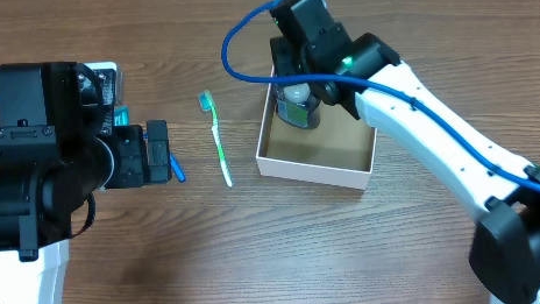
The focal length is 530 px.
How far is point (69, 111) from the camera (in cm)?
44.5
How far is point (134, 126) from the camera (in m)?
0.54
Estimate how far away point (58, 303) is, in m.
0.40
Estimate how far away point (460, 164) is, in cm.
47.8
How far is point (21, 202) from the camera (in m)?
0.36
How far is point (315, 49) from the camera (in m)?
0.60
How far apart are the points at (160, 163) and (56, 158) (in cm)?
17.1
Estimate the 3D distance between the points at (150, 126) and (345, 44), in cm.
23.5
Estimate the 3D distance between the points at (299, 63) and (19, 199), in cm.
39.1
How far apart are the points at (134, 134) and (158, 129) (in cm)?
3.2
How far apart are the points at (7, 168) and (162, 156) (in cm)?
19.9
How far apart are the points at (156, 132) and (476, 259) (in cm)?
34.8
